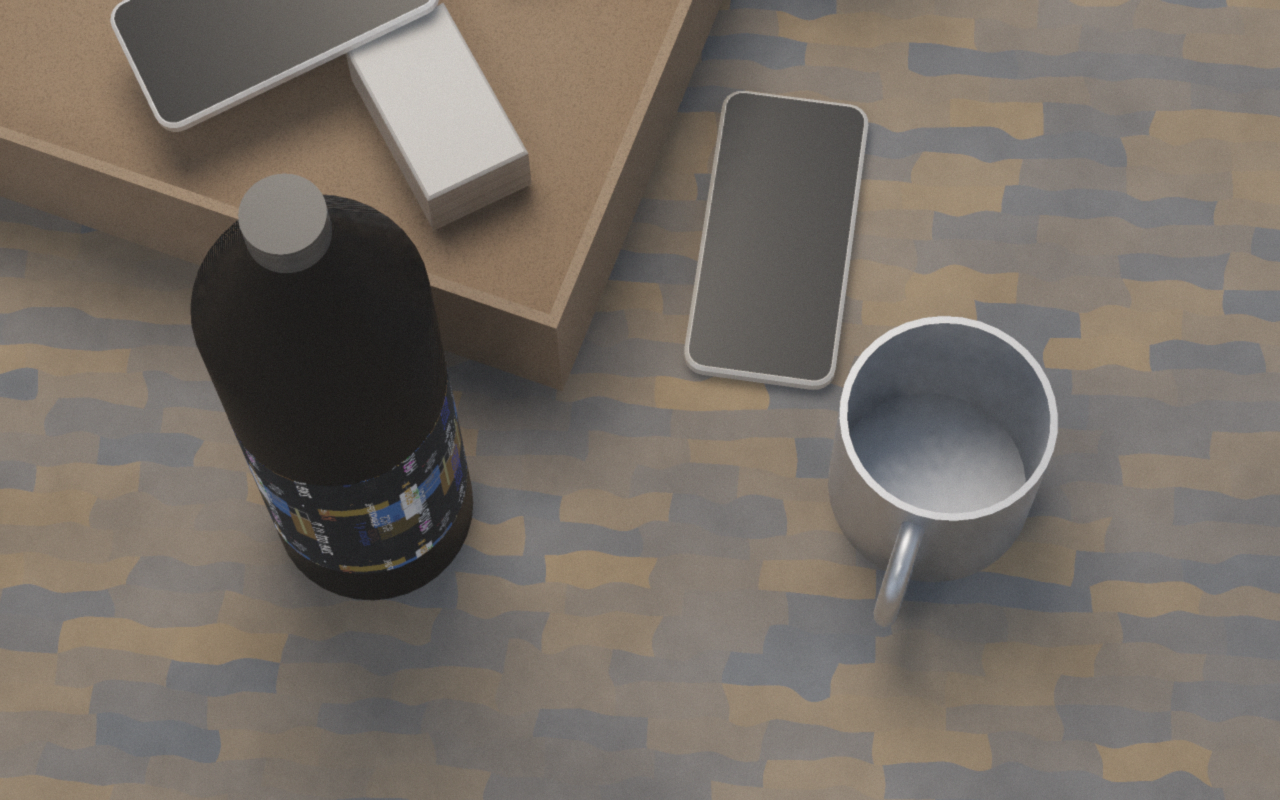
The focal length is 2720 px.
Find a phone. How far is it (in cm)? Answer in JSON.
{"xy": [777, 240], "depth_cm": 124.5}
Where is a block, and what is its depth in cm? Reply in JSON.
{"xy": [439, 117], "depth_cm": 123.6}
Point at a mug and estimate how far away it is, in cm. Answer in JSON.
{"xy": [939, 451], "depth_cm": 121.3}
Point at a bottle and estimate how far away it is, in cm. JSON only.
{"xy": [336, 387], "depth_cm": 97.1}
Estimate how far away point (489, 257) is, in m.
1.249
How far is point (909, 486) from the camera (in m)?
1.207
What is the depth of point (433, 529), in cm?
114.5
